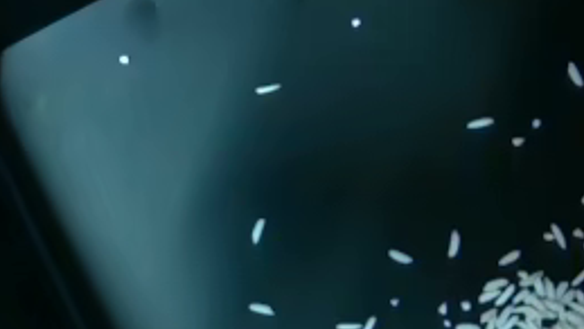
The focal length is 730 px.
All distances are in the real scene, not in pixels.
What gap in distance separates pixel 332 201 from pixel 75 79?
0.245ft

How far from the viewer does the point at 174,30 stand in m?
0.189

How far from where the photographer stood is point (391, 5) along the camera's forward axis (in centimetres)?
19.5

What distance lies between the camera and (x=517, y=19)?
0.199 meters

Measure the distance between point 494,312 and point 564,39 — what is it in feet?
0.235

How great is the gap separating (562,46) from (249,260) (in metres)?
0.096

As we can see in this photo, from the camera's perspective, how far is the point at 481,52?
0.198 meters

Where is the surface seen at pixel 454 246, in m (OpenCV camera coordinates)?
(0.041, 0.022, 0.200)

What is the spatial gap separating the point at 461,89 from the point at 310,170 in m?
0.043

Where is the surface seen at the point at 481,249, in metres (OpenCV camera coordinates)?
(0.048, 0.022, 0.201)

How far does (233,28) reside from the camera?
0.627ft

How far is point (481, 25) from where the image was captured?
0.648 feet

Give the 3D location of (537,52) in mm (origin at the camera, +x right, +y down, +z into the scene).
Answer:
(61, -28, 200)

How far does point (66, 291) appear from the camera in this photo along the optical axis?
189 mm

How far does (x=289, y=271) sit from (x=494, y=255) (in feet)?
0.174

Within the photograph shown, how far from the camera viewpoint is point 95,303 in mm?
191

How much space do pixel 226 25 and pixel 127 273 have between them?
0.231 feet

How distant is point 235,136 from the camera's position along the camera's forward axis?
0.193m
